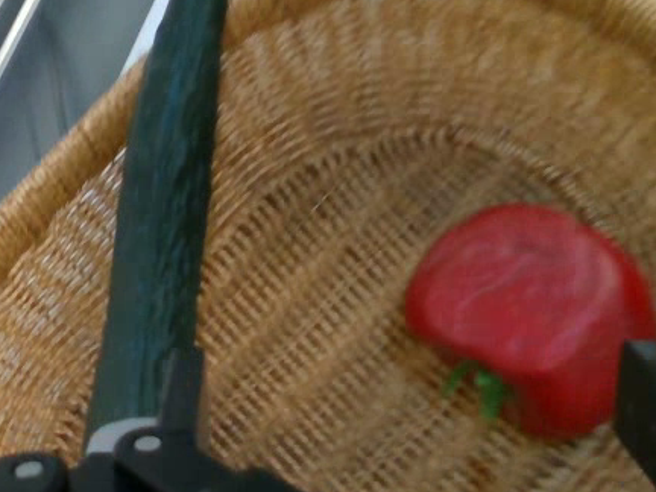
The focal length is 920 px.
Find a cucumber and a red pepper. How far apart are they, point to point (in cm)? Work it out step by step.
Cucumber: pixel (167, 201), depth: about 34.2 cm
Red pepper: pixel (532, 328), depth: about 29.2 cm
Gap across the image: about 12.6 cm
Depth gap = 34.2 - 29.2 = 5.0 cm
Straight-line distance = sqrt(gap across the image^2 + depth gap^2) = sqrt(12.6^2 + 5.0^2) = 13.6 cm
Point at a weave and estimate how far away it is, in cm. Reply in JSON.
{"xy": [357, 154], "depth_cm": 40.2}
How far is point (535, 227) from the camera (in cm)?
30.3
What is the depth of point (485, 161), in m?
0.385
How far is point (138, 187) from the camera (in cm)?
34.4
